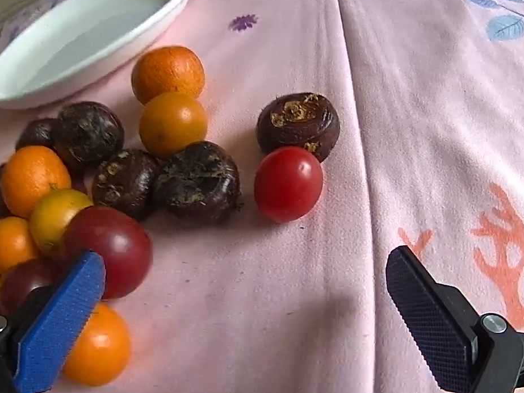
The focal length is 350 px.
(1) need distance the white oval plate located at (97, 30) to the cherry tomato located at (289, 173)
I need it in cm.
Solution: 33.1
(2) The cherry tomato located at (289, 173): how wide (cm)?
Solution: 2.8
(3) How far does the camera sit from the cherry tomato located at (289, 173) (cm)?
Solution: 13.9
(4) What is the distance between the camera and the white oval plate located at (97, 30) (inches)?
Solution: 14.3
